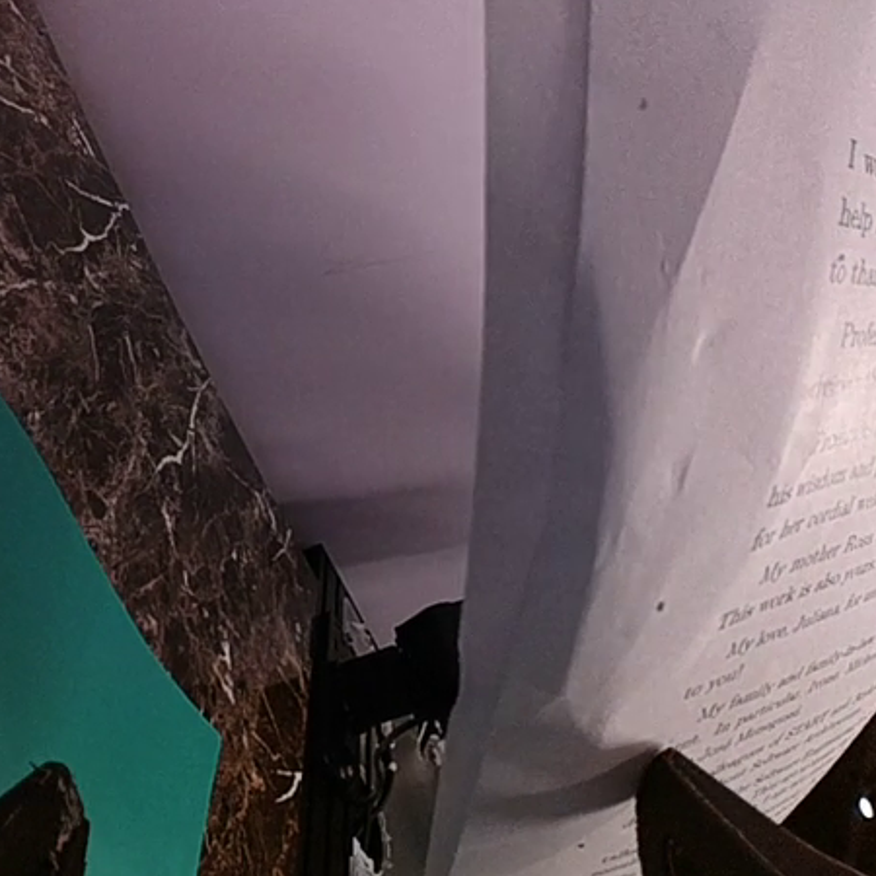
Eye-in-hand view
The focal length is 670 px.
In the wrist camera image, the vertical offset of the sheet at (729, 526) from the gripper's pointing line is 4.8 centimetres up.
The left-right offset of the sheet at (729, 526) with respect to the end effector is 4.5 centimetres right.
